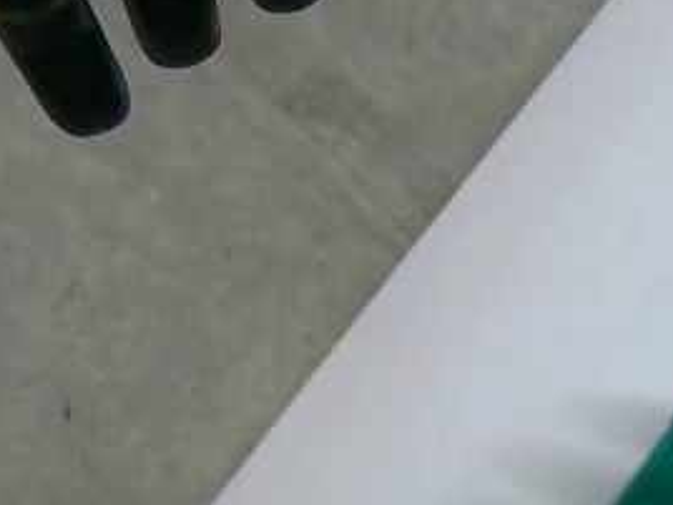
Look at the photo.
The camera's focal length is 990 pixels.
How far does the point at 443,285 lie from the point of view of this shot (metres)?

Depth: 0.547 metres.

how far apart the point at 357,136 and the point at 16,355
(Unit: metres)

It comes to 0.240 metres.

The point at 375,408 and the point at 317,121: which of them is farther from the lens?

I think the point at 317,121.

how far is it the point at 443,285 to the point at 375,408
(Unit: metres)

Approximately 0.085 metres.

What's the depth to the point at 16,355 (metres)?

Looks like 0.578 metres.

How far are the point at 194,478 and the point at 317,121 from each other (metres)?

Close to 0.231 metres.

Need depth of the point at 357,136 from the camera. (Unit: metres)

Its depth is about 0.636 metres.

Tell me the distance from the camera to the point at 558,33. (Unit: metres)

Its depth is about 0.676 metres.

